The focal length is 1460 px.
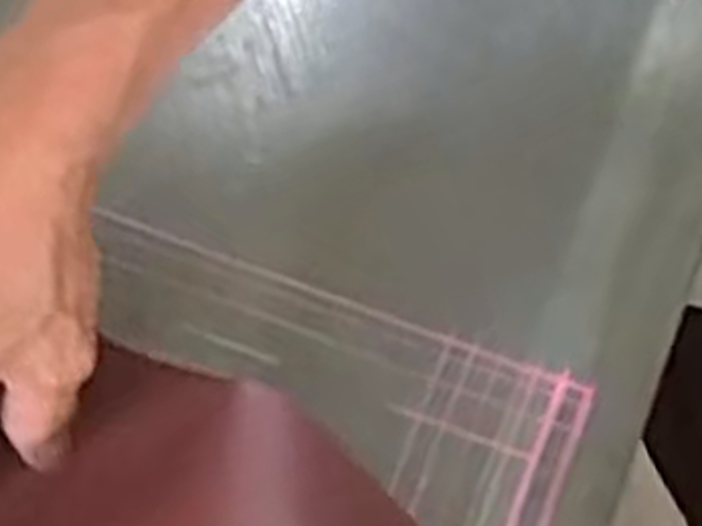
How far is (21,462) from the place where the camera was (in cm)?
48.8

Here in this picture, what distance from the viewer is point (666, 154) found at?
55.1cm

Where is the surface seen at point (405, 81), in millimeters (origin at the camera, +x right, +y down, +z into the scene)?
(20, -68, 561)

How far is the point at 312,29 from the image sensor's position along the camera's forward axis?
0.559m

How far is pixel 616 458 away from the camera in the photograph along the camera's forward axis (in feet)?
1.675

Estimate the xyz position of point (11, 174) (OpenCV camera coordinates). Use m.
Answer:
(-0.098, -0.025, 0.418)

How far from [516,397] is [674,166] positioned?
10.7cm

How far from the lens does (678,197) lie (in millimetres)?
545

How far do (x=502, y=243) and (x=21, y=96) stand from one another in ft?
0.657

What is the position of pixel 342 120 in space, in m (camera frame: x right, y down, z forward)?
(-0.004, -0.053, 0.556)

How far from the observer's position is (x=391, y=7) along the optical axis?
22.17 inches

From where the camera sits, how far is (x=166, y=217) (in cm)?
54.0

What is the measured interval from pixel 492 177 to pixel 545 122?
2.9 centimetres

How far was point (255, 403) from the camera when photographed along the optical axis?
516 mm

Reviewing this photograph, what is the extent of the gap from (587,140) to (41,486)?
237mm

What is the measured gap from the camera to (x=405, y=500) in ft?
1.658
